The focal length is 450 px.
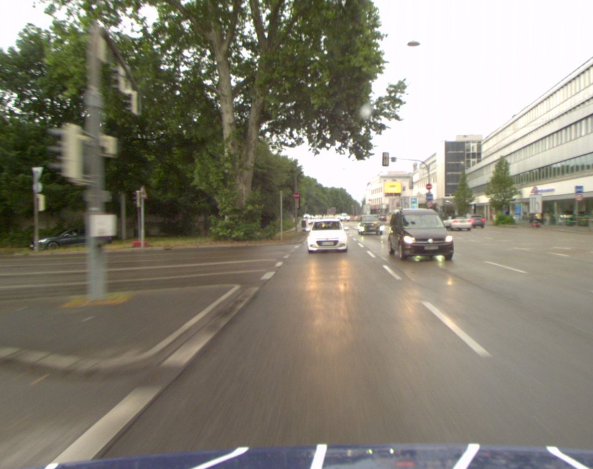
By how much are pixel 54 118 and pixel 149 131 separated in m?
8.66

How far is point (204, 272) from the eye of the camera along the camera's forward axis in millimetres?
15154

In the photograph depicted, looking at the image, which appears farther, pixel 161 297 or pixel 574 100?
pixel 574 100

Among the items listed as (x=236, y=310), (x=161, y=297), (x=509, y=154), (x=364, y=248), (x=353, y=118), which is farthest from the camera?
(x=509, y=154)

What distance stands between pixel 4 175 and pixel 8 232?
6345mm

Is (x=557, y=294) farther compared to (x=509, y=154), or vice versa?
(x=509, y=154)

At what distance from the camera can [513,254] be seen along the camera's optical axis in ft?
55.0

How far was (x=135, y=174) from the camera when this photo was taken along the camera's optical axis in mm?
35782

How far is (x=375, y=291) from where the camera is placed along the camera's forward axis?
32.2 ft

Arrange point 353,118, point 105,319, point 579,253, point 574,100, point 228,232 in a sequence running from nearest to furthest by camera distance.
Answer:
point 105,319 < point 579,253 < point 353,118 < point 228,232 < point 574,100

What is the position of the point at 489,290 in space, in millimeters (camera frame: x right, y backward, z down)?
(4142, -9396, 1190)

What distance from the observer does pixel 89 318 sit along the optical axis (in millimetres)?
7841

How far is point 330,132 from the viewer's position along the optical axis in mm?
36207

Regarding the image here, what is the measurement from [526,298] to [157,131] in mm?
35217

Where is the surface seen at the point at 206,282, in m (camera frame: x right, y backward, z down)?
(-2.42, -12.59, 1.31)

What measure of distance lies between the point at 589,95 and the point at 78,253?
53.2m

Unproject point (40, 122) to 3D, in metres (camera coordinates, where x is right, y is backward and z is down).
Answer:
(-17.36, -31.68, -7.69)

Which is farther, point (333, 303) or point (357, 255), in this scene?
point (357, 255)

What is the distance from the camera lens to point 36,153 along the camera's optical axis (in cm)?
2940

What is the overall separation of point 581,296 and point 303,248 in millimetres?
15670

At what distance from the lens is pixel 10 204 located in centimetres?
2895

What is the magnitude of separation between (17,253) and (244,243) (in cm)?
1197

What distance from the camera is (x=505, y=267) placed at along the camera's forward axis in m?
13.0
